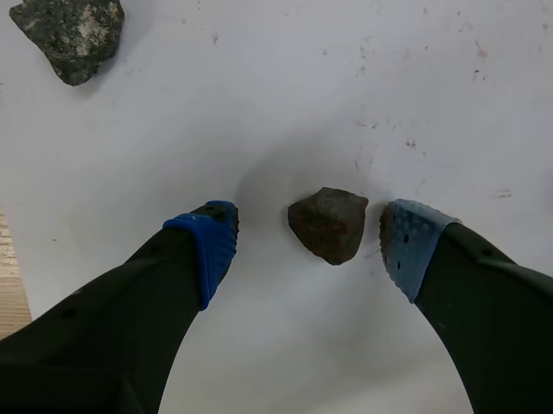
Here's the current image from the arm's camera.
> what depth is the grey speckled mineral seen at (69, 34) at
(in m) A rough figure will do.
0.08 m.
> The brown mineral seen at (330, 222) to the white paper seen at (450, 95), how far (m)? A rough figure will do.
0.05 m.
